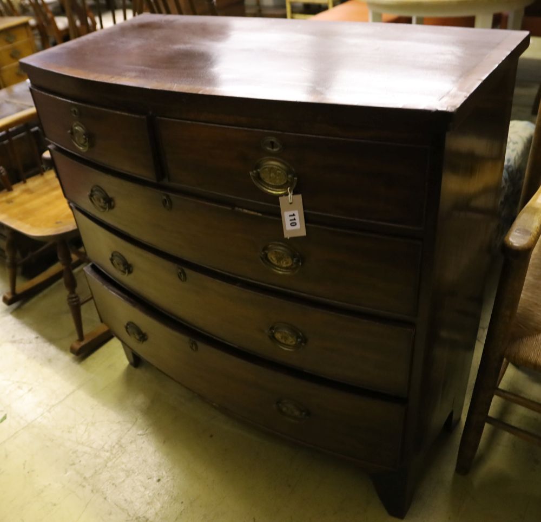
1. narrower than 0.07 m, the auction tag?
yes
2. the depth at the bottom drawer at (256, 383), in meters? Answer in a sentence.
The camera is 1.91 m from the bottom drawer at (256, 383).
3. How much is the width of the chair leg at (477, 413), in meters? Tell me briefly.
Maybe 0.05 m.
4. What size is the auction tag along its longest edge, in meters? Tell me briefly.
Probably 0.08 m.
